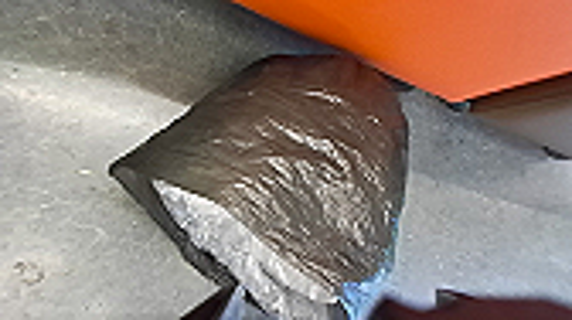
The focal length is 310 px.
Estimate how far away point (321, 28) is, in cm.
39.3
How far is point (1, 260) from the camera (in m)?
0.321
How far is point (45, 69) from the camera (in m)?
0.360
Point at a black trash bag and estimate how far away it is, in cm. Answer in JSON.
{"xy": [267, 178], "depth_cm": 25.3}
